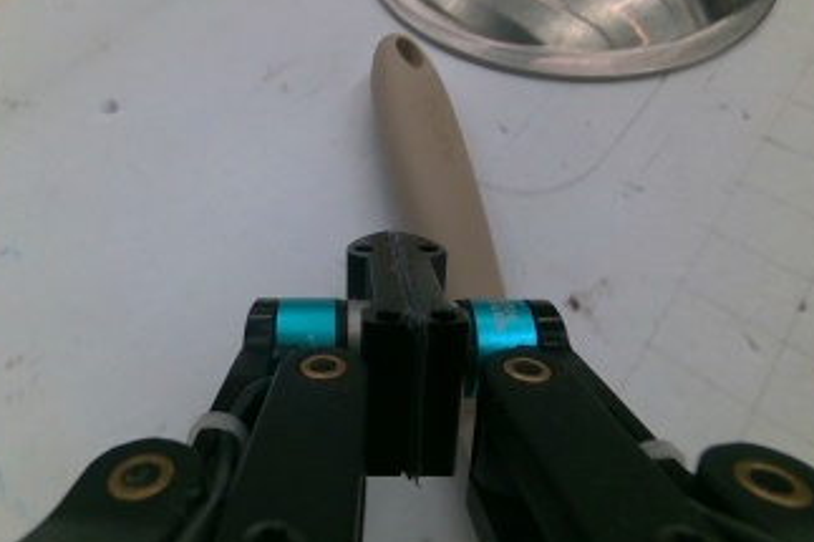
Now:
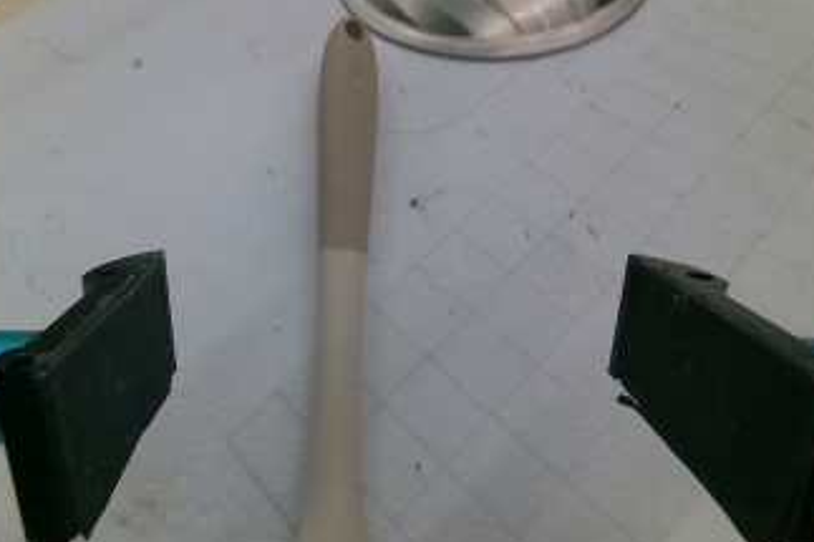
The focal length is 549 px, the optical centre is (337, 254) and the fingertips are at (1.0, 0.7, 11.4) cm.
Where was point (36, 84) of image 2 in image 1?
out of view
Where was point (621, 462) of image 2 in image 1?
out of view
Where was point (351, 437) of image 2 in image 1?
out of view
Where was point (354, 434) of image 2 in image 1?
out of view
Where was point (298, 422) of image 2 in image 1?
out of view
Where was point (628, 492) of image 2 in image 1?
out of view
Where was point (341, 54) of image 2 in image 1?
[400, 85]
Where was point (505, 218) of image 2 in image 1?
[711, 318]
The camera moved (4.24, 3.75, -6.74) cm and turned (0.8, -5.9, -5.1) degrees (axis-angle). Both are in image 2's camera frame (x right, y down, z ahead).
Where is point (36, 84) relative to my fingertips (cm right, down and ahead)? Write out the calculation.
Same point in image 1: out of view, so can't triangulate
Estimated depth ≈ 25.9 cm
Right of the camera ≈ -14.4 cm
Down from the camera ≈ -8.1 cm
From the fingertips = (right, down, depth) - fingertips = (-14.4, -8.1, 25.9) - (1.0, 0.7, 11.4) = (-15.4, -8.8, 14.5) cm
Is that point where the fingertips would close? no
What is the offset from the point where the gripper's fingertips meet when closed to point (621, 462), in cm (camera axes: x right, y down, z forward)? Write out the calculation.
Same point in image 1: out of view, so can't triangulate
Estimated depth ≈ 14.1 cm
Right of the camera = (x - centre x) · depth / focal length = (621 - 337) · 14.1 / 549 = 7.3 cm
Down from the camera = (y - centre y) · depth / focal length = (462 - 254) · 14.1 / 549 = 5.3 cm
From the fingertips = (right, down, depth) - fingertips = (7.3, 5.3, 14.1) - (1.0, 0.7, 11.4) = (6.3, 4.6, 2.7) cm
Is that point where the fingertips would close? no
